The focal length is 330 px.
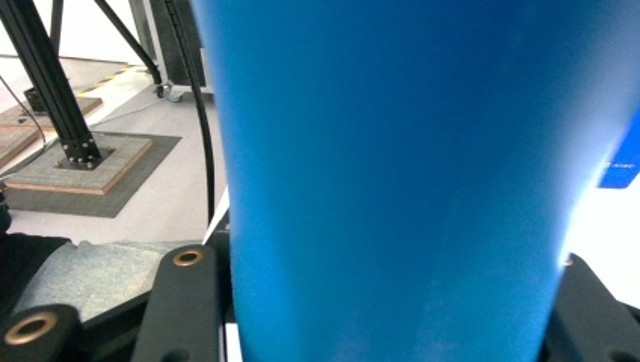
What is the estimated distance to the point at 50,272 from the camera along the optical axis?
319 millimetres

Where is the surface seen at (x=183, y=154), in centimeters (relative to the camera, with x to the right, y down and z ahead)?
(-64.3, -12.1, 154.4)

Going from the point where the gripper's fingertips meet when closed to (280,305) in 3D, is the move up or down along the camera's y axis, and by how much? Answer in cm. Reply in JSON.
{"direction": "down", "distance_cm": 1.8}

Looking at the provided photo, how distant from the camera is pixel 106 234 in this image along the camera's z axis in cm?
112.3

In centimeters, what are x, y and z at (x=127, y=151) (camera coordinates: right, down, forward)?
(-89.0, -13.3, 151.1)

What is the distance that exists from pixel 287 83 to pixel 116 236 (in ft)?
4.254

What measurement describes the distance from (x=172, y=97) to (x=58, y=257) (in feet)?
6.056

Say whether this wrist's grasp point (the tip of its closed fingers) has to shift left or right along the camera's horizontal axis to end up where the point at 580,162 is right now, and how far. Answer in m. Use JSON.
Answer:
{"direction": "right", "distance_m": 0.030}

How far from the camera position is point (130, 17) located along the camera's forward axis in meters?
2.036

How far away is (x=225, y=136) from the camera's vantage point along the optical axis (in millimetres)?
58

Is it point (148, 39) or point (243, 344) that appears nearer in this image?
point (243, 344)

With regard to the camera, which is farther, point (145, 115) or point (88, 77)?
point (88, 77)

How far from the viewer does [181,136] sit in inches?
66.15

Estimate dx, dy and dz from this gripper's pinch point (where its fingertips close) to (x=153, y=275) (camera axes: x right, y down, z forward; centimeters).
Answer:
(-18.1, 9.2, 22.4)

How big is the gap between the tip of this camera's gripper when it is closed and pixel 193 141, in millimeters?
1676

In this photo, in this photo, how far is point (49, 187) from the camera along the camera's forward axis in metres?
1.283

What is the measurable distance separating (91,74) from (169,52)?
3.207ft

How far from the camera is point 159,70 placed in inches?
76.52

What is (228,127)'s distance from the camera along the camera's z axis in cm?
5.6

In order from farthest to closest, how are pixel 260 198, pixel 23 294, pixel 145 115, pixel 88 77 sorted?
pixel 88 77 → pixel 145 115 → pixel 23 294 → pixel 260 198

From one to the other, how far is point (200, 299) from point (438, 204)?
5.3 centimetres

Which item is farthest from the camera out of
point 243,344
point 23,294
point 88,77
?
point 88,77

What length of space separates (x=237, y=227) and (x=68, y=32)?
319.1 centimetres

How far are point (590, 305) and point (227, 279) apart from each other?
3.27 inches

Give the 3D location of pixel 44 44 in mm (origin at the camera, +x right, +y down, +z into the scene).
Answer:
(-962, -475, 1139)

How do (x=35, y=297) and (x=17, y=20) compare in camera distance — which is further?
(x=17, y=20)

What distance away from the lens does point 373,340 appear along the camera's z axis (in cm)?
6.0
